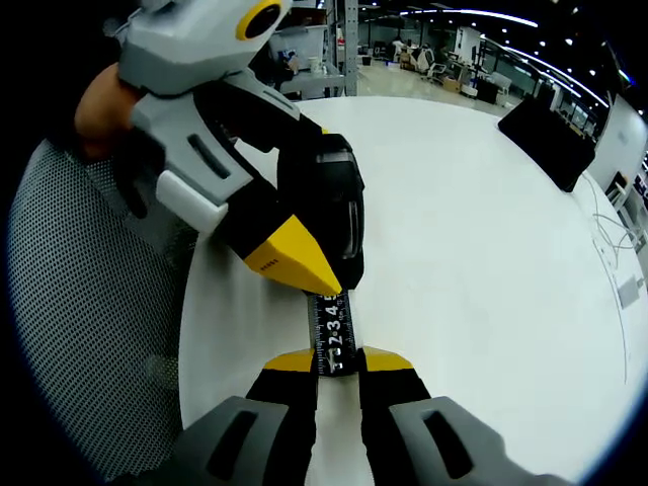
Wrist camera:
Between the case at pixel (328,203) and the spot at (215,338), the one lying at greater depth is the spot at (215,338).
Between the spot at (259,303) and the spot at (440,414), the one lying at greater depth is the spot at (259,303).
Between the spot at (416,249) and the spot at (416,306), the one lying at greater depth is the spot at (416,249).
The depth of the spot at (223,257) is 0.168 metres.
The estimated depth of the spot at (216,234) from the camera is 0.183 metres.
